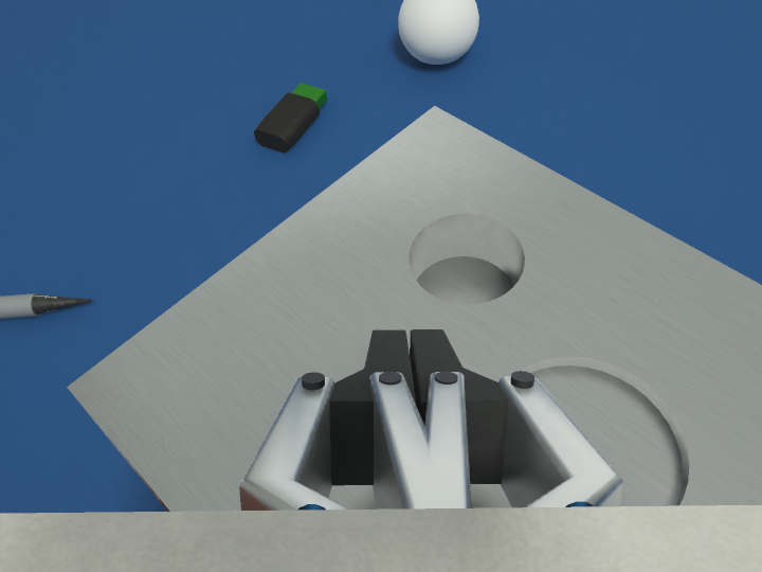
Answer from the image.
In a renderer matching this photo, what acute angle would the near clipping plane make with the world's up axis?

Approximately 54°.

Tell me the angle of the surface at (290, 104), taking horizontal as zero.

Approximately 0°.

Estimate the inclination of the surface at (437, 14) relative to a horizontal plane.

Approximately 48°.

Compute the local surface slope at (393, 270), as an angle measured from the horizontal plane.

Approximately 0°.

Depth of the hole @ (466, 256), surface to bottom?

Approximately 2.3cm.

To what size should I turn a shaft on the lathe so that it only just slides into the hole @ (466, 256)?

Approximately 3.7cm.

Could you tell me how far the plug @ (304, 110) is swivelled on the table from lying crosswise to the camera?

Approximately 62°.

